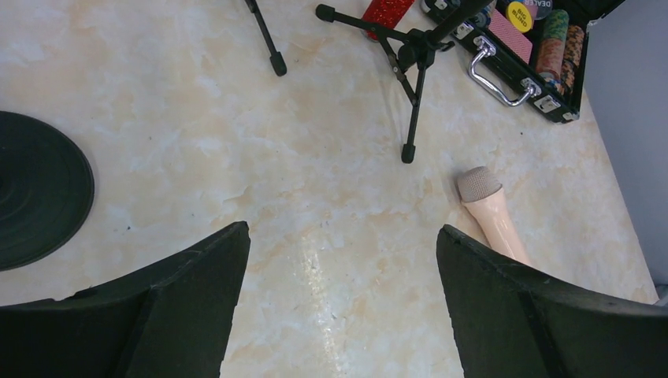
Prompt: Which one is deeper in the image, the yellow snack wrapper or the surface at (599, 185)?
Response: not in this picture

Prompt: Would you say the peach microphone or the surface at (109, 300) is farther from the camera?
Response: the peach microphone

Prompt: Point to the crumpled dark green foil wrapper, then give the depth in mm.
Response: not in this picture

